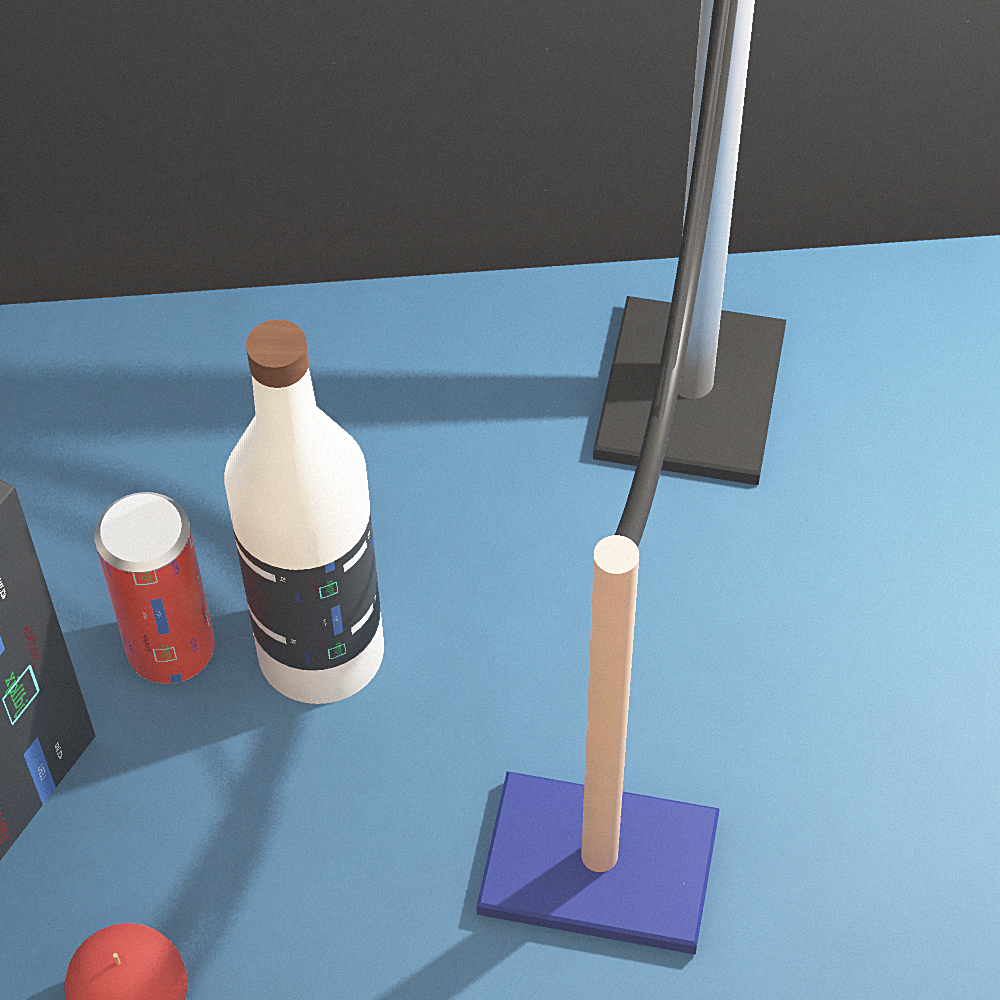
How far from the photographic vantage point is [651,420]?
1.231 meters

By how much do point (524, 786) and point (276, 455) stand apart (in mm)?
263

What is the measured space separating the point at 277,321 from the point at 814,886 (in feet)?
1.470

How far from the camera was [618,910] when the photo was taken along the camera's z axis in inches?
51.74

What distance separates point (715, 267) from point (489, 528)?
21.7 centimetres

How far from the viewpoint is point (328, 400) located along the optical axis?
60.19 inches

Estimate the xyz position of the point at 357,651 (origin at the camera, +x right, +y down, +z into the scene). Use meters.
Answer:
(-0.083, 0.088, 1.374)

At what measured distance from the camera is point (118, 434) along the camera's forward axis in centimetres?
151.6

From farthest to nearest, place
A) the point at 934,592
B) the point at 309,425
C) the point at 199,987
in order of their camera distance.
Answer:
1. the point at 934,592
2. the point at 199,987
3. the point at 309,425

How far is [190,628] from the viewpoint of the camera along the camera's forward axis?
137.2cm

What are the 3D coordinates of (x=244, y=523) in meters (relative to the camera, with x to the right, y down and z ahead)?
(-0.136, 0.013, 1.262)

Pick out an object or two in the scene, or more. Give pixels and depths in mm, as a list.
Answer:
- bottle (303, 531): 1251 mm

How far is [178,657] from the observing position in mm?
1387

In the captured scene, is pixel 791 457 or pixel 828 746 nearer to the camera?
pixel 828 746

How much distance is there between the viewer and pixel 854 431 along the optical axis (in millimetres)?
1511

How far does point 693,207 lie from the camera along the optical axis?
122.9 centimetres

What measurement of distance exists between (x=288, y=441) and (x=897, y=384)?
0.482m
